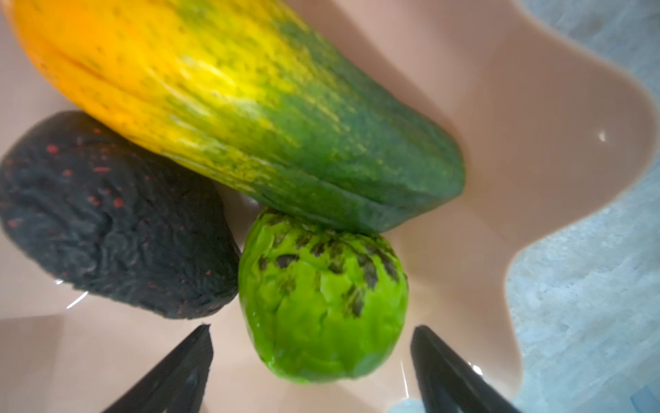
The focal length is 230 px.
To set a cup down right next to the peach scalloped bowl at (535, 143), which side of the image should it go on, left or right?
right
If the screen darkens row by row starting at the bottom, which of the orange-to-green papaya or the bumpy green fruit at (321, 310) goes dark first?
the bumpy green fruit
